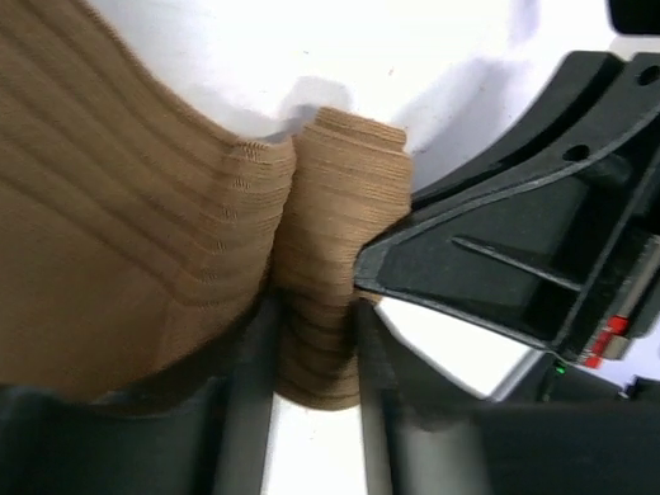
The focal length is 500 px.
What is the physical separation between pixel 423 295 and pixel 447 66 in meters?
0.101

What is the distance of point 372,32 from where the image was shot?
16.2cm

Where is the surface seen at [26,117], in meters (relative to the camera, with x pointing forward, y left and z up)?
(0.094, 0.058, 0.025)

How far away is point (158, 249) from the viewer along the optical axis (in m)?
0.125

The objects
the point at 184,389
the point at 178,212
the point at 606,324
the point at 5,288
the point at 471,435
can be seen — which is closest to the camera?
the point at 471,435

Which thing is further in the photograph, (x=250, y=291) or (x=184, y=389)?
(x=250, y=291)

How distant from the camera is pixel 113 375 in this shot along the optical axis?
12.6 centimetres

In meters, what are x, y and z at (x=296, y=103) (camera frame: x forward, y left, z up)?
(0.147, 0.010, 0.043)

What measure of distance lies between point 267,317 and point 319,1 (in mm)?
91

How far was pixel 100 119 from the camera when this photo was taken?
0.343 feet

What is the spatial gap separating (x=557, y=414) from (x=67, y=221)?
10.4cm

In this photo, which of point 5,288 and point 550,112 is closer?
point 5,288

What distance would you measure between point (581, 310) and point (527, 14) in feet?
0.516

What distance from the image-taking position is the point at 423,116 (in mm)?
199

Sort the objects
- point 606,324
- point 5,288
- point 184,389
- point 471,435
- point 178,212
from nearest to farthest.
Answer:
point 471,435 → point 184,389 → point 5,288 → point 178,212 → point 606,324

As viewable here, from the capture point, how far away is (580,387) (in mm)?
431

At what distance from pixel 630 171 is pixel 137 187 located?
0.144 meters

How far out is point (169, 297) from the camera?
132 millimetres

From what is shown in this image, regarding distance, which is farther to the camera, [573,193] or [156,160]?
[573,193]

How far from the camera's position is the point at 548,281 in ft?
0.534

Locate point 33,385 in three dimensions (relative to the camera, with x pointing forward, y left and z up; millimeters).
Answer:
(111, 67, -31)

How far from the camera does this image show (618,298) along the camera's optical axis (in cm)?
15.6

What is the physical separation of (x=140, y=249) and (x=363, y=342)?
0.059 metres
